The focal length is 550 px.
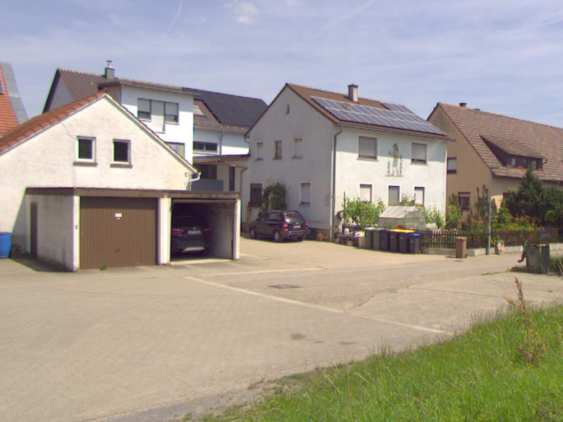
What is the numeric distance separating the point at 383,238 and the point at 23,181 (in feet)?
52.9

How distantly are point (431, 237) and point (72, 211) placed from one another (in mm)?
16104

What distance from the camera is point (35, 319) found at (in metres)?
10.1

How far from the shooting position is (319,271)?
1878cm

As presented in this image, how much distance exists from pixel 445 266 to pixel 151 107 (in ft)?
79.7

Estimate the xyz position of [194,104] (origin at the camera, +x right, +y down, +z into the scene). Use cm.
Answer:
(-648, -774, 4261)

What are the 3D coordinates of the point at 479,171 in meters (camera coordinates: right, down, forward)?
(15.42, -2.96, 42.05)

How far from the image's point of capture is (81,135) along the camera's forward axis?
924 inches

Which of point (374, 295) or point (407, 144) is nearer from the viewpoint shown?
point (374, 295)

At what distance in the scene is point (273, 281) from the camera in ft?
52.5

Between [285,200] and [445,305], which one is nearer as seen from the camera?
[445,305]

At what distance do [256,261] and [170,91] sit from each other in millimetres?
20704

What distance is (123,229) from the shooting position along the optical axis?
18523 mm

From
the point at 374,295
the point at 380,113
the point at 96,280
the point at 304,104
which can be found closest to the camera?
the point at 374,295

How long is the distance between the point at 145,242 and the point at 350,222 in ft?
52.7

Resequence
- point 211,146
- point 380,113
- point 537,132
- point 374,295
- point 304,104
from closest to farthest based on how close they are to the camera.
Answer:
1. point 374,295
2. point 304,104
3. point 380,113
4. point 211,146
5. point 537,132

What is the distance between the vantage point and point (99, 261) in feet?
59.4

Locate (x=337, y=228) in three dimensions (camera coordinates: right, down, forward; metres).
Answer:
(3.28, 0.98, 31.90)

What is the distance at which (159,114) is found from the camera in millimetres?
38028

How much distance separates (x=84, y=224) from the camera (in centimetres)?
1780

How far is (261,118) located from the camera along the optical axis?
3716 cm

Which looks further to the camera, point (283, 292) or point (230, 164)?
point (230, 164)

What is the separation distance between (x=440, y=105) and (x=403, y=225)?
21.0 m
